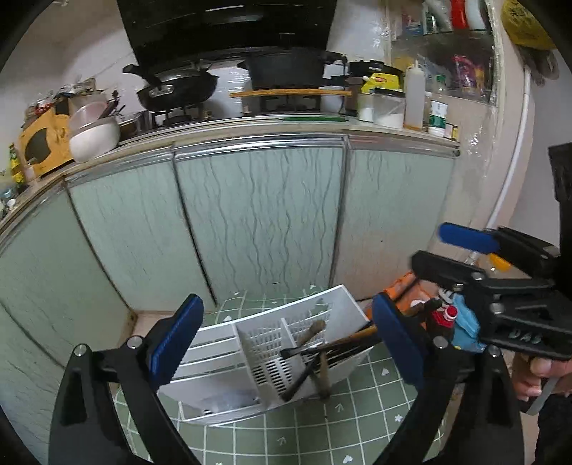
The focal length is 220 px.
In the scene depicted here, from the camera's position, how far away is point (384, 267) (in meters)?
0.801

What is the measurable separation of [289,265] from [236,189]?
1.049 ft

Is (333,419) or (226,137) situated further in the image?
(226,137)

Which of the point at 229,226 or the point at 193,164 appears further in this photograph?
the point at 229,226

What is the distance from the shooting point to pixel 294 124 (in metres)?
0.486

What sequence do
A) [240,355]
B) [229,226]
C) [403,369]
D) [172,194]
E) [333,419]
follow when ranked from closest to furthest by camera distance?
[403,369] < [240,355] < [333,419] < [172,194] < [229,226]

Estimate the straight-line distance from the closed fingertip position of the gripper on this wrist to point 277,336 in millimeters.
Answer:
167

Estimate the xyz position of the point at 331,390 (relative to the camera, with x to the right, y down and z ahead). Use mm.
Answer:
(77, 255, 301)

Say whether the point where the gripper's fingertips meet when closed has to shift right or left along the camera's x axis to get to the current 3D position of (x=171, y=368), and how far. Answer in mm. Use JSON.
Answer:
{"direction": "left", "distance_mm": 47}

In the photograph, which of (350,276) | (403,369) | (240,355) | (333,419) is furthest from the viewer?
(350,276)

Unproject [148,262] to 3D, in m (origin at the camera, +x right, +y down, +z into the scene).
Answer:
(-0.483, 0.082, 0.664)

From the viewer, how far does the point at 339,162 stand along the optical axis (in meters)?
0.549

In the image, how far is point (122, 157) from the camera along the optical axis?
0.451 meters

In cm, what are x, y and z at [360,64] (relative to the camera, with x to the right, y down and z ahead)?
(30.1, -70.6, 64.8)

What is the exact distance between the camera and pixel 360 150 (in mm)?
525

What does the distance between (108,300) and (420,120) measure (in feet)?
4.444

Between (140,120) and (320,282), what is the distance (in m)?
1.043

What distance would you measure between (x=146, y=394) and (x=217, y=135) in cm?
54.6

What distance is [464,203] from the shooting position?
569 millimetres

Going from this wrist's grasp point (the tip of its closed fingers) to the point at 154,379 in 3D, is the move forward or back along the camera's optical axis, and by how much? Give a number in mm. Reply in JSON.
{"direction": "back", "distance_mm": 73}

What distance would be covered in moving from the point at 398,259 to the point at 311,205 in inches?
17.22

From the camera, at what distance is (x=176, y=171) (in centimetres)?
51.1

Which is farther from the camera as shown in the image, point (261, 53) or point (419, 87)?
point (261, 53)

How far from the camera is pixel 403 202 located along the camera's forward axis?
637 millimetres

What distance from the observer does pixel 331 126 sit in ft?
1.629

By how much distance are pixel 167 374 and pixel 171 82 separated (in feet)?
2.506

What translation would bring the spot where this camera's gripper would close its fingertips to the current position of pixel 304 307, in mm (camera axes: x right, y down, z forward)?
(22, 47, 121)
